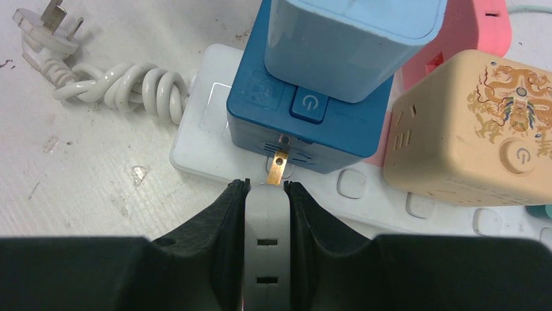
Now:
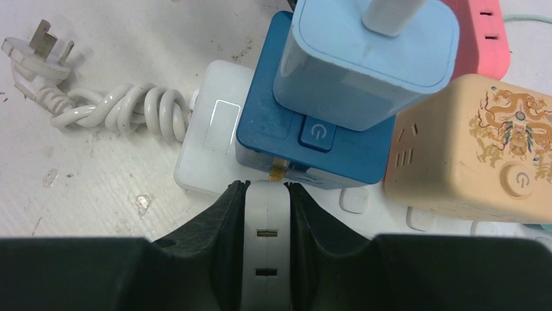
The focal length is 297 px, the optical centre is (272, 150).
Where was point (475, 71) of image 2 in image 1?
[475, 47]
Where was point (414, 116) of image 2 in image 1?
[412, 97]
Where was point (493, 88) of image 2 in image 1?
[493, 63]
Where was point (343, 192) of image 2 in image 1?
[340, 177]
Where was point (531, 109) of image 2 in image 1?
[533, 85]
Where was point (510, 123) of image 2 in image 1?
[510, 99]
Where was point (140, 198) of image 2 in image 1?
[136, 169]
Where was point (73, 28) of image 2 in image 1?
[82, 2]
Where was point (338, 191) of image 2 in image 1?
[335, 175]
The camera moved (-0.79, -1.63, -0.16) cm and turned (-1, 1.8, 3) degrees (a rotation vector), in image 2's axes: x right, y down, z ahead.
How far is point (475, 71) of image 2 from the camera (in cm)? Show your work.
Match in image 1: (475, 47)
Lens distortion: small
Corrected for the turn = (475, 47) rotated by (1, -1.8, -3) degrees = (457, 33)
Parallax in y = 33 − 71 = -38 px
Pixels from centre = 33 − 150 = -117 px
Depth = (focal length × move down − pixels from centre × move ahead) ÷ parallax = (297 × (-1.63) − (-117) × (-0.16)) ÷ (-38) = (-484.11 − 18.72) ÷ (-38) = -502.83 ÷ (-38) = 13.2 cm
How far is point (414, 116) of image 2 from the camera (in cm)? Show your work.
Match in image 1: (412, 97)
Lens distortion: small
Corrected for the turn = (412, 97) rotated by (1, -1.8, -3) degrees = (398, 85)
Parallax in y = 85 − 116 = -31 px
Pixels from centre = 85 − 150 = -65 px
Depth = (focal length × move down − pixels from centre × move ahead) ÷ parallax = (297 × (-1.63) − (-65) × (-0.16)) ÷ (-31) = (-484.11 − 10.4) ÷ (-31) = -494.51 ÷ (-31) = 16.0 cm
